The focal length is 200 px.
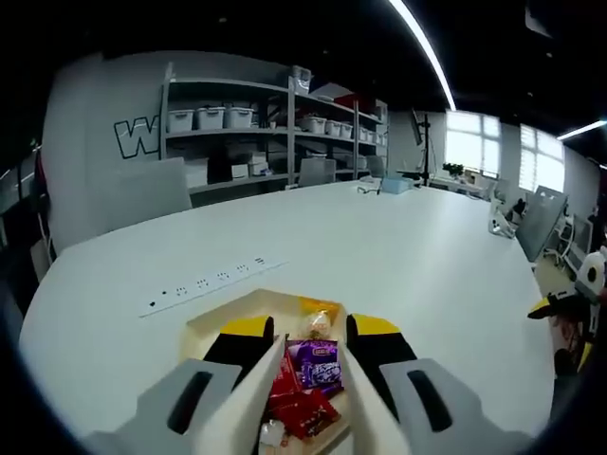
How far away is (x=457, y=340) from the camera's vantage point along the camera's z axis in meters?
0.18

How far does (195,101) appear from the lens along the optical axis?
1727mm

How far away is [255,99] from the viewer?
2.16 metres

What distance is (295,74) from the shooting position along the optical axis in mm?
1974

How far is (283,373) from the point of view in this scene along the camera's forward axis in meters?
0.13

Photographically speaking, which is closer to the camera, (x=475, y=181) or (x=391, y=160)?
(x=475, y=181)

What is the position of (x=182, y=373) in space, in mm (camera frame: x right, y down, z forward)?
(-45, 52, 47)

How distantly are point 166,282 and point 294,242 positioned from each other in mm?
303

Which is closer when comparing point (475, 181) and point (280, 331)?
point (280, 331)

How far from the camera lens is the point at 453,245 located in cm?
43.6

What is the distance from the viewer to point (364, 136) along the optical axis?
331.2 centimetres

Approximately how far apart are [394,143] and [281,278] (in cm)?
530.2

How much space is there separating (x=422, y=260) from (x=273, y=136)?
2.68m

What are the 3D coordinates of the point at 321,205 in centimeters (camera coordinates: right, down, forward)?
(5.3, -9.5, 80.9)

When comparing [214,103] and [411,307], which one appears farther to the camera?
[214,103]

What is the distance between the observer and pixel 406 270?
1.147 feet

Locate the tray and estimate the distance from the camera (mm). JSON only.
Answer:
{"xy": [204, 318], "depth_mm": 198}

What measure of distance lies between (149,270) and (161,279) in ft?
0.20
